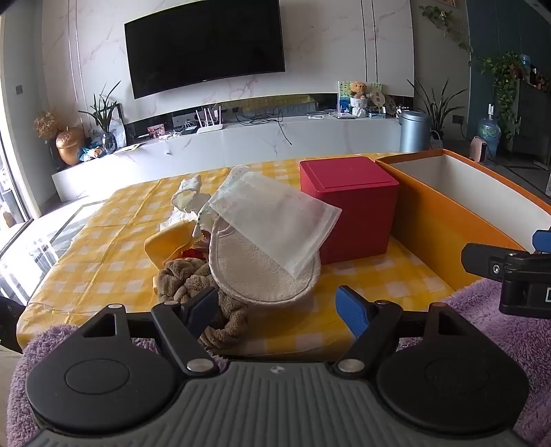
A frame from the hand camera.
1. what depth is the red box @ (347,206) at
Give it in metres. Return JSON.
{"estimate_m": 0.311}
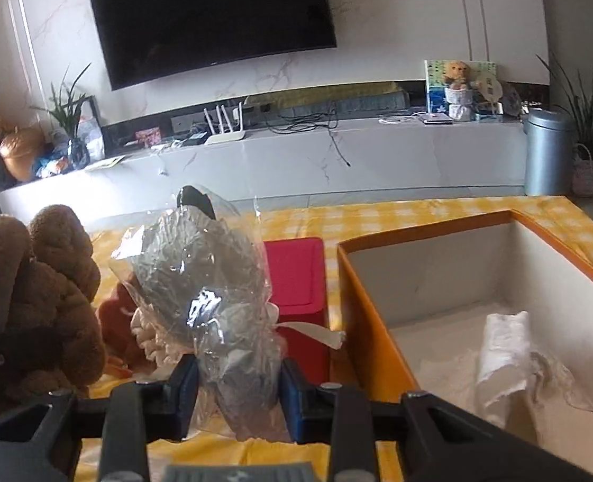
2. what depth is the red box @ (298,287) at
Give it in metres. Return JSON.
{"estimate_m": 0.292}
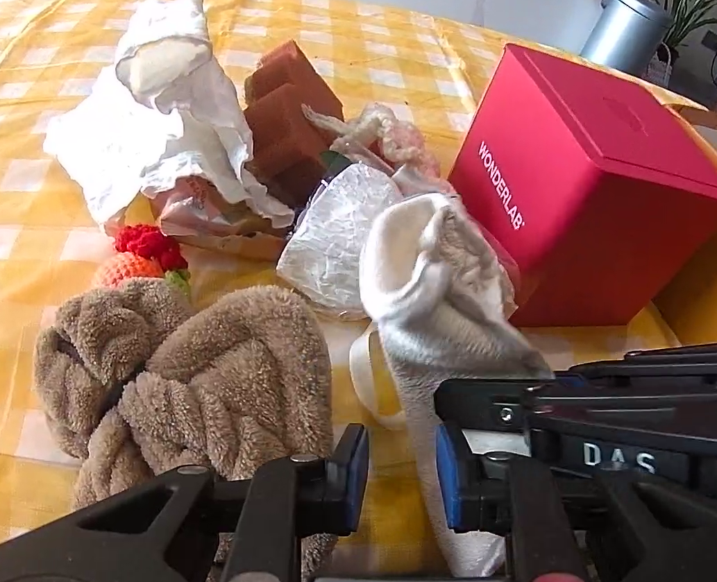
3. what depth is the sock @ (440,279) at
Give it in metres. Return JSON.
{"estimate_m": 0.172}
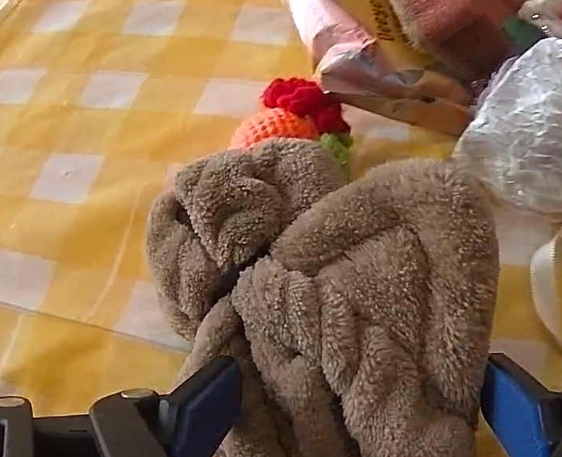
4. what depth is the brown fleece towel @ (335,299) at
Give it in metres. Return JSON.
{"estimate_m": 0.143}
